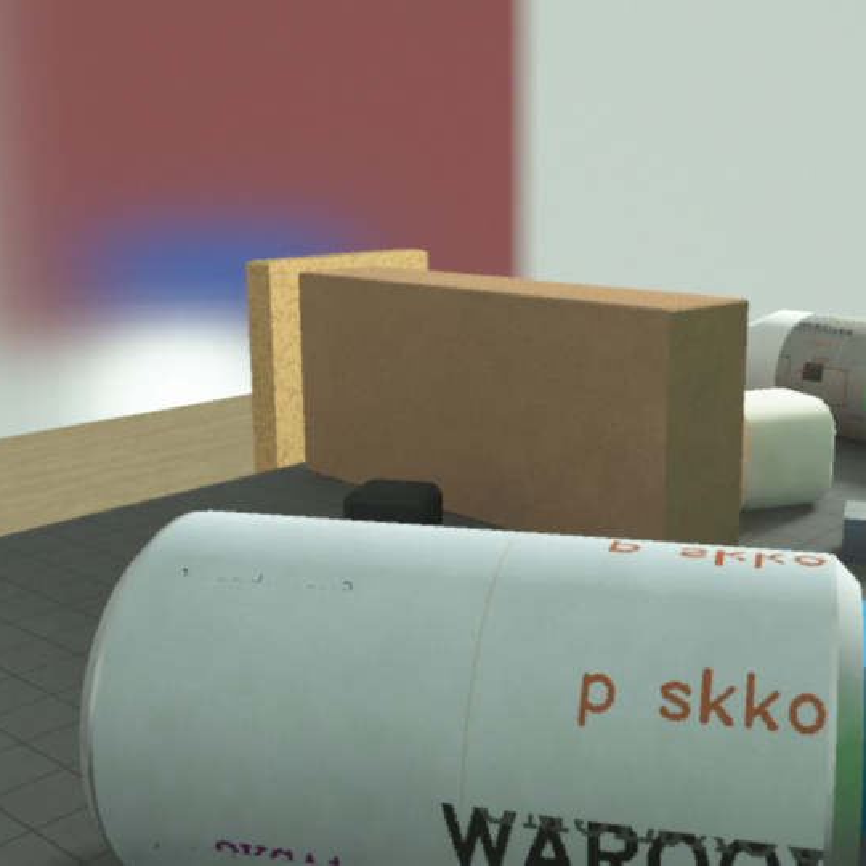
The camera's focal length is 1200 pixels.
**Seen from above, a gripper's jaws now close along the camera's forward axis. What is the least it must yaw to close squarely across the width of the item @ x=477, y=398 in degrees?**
49

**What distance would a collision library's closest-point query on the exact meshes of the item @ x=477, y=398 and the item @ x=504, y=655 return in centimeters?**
14.4

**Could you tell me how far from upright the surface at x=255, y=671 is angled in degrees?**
34

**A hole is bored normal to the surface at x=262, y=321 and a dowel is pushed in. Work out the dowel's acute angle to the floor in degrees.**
0

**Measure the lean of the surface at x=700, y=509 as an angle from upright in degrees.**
0

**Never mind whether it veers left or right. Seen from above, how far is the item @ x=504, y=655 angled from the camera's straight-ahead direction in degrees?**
73

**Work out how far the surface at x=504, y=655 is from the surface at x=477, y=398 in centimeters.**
25.6

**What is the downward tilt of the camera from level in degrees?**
12

